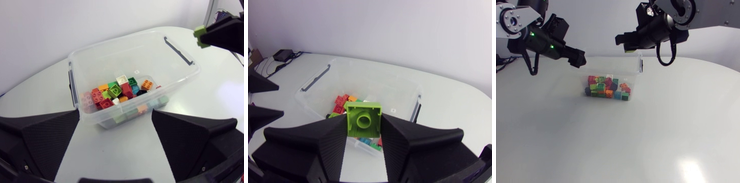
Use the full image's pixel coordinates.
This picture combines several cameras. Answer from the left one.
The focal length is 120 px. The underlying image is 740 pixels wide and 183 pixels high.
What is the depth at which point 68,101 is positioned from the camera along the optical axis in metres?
0.384

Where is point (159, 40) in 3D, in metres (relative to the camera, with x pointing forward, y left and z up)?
(0.318, -0.118, 0.155)

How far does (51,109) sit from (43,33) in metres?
0.325

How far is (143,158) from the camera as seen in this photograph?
28.0 centimetres

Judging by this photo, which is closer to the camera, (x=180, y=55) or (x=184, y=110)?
(x=180, y=55)

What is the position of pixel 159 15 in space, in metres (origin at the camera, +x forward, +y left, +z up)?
(0.626, -0.262, 0.505)

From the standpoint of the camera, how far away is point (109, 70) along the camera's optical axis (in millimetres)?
345

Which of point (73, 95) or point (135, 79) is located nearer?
point (73, 95)

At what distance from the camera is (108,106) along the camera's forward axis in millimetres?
330

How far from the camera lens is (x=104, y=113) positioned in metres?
0.172

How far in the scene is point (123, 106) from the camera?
178 mm

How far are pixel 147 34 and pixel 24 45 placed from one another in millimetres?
505

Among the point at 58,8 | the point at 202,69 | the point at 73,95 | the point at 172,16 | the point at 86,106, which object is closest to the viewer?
the point at 73,95

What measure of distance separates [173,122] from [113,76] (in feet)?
1.019

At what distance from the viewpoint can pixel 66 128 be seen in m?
0.077

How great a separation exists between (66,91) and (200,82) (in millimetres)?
553

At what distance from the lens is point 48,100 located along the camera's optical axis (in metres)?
0.385

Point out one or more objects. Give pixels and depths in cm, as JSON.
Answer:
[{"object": "container", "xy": [73, 81], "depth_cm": 21.7}]
